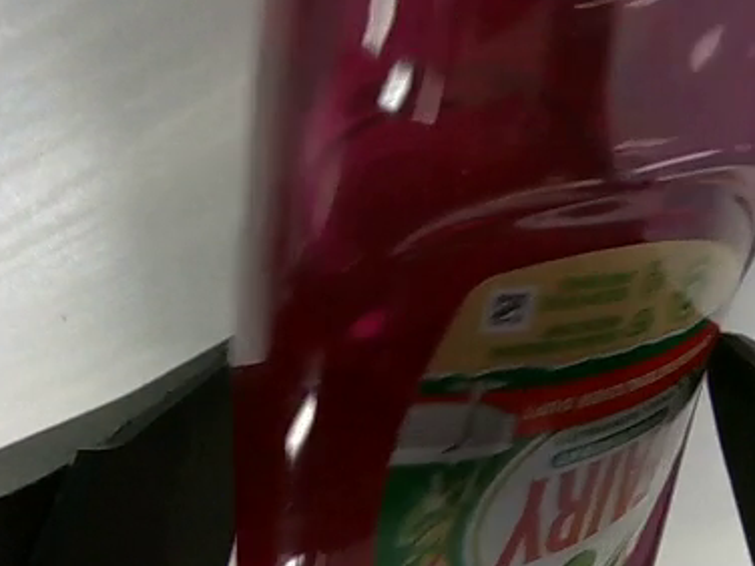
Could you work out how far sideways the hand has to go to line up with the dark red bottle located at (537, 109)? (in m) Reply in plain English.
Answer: The side offset from the fingertips to the dark red bottle located at (537, 109) works out to 0.007 m to the right.
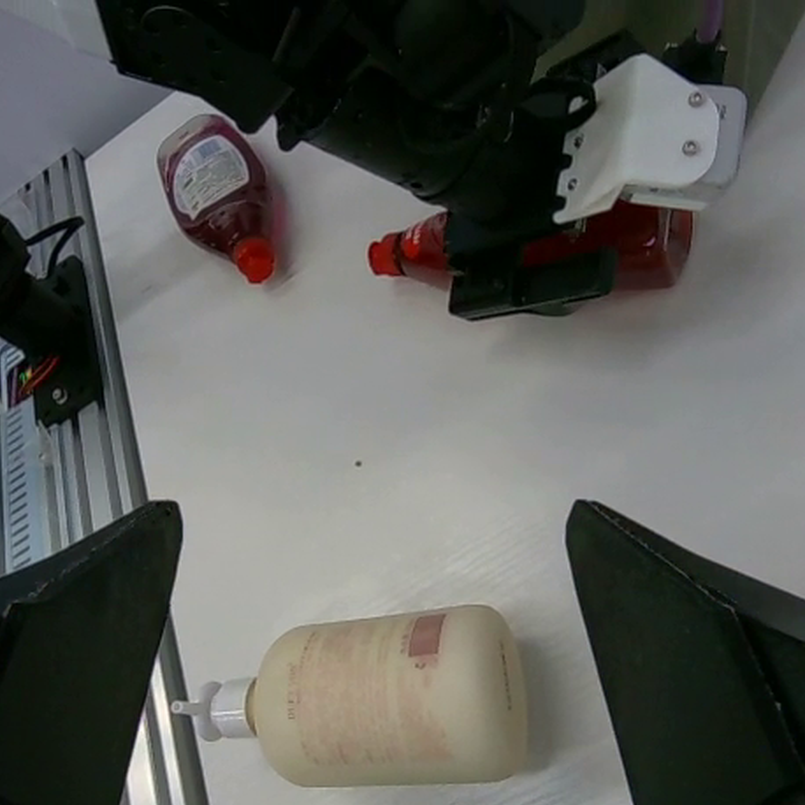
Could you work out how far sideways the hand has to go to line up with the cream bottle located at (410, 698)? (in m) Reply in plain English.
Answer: The side offset from the fingertips to the cream bottle located at (410, 698) works out to 0.015 m to the right.
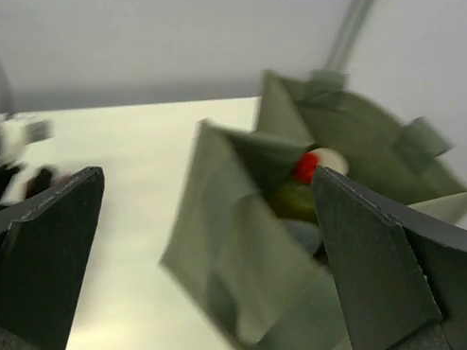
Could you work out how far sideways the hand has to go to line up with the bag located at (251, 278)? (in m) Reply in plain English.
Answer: The side offset from the fingertips to the bag located at (251, 278) works out to 0.037 m to the right.
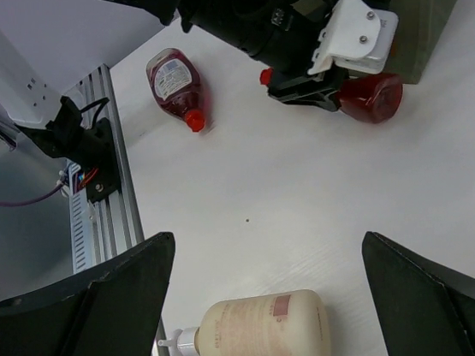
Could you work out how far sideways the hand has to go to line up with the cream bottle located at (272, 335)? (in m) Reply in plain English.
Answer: The side offset from the fingertips to the cream bottle located at (272, 335) works out to 0.003 m to the right.
